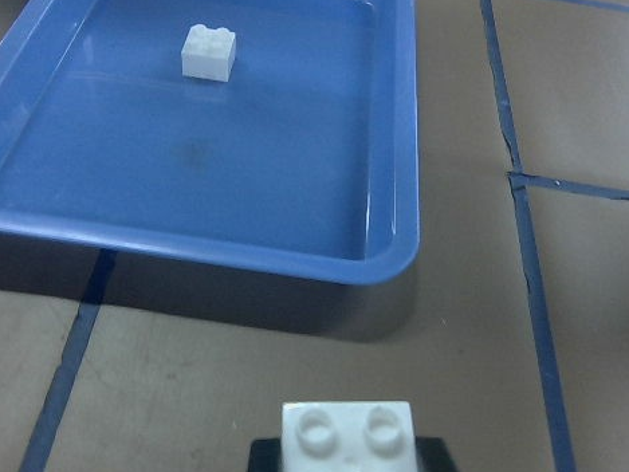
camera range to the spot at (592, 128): 457 mm
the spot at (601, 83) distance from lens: 495 mm
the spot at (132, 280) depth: 325 mm
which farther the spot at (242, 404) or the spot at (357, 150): the spot at (357, 150)
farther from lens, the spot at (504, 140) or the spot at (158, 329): the spot at (504, 140)
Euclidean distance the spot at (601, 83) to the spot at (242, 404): 387 mm
